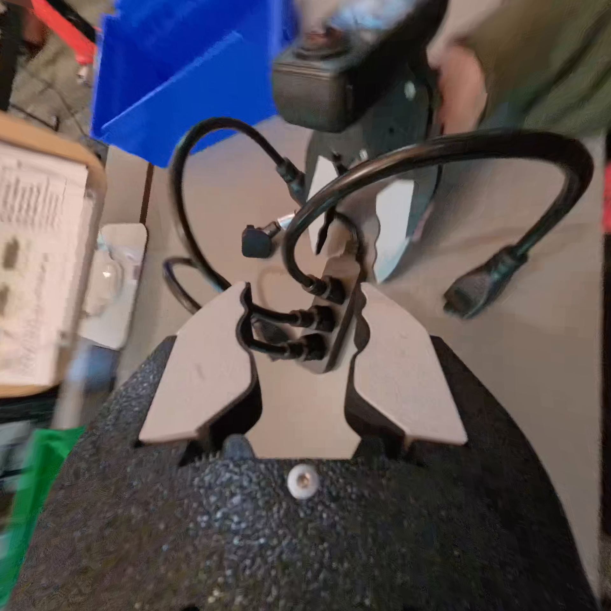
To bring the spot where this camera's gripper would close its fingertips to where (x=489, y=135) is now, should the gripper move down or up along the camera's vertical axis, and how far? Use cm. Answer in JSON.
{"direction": "up", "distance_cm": 4.6}

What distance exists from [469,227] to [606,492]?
0.22 meters

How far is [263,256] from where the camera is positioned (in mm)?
320

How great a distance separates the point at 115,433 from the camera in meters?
0.06

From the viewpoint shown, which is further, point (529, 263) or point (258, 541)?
point (529, 263)

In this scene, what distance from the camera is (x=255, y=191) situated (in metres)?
0.35

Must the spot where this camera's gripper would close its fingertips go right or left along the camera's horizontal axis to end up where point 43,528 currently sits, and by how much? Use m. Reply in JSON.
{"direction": "left", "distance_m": 0.046}

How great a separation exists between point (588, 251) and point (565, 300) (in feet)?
0.13

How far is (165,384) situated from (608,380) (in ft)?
0.93

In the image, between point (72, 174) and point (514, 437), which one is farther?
point (72, 174)

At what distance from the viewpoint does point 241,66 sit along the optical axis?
27.6 centimetres

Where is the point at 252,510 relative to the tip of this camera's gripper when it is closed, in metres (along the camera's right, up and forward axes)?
(-0.009, -0.047, -0.098)

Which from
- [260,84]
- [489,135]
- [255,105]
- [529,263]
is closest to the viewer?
[489,135]

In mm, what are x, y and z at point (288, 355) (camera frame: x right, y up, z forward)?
(-14, -43, 219)

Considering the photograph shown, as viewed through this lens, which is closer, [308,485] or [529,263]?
[308,485]

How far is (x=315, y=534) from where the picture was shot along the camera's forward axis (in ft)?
0.14

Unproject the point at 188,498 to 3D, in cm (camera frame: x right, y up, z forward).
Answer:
(-2.1, -3.5, 4.7)

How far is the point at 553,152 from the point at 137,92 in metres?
0.58

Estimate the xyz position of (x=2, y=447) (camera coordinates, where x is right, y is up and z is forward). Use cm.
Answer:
(-194.8, -91.6, 164.9)

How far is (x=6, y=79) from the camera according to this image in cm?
117.1

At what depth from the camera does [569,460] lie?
0.18m

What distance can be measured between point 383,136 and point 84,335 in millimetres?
606

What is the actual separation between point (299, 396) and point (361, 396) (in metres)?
0.23

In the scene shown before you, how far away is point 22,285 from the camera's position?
0.31 metres

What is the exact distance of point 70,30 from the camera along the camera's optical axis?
7.240 ft

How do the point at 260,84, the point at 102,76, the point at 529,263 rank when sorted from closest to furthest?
the point at 529,263 → the point at 260,84 → the point at 102,76

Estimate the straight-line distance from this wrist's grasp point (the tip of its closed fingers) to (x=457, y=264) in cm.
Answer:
16.5
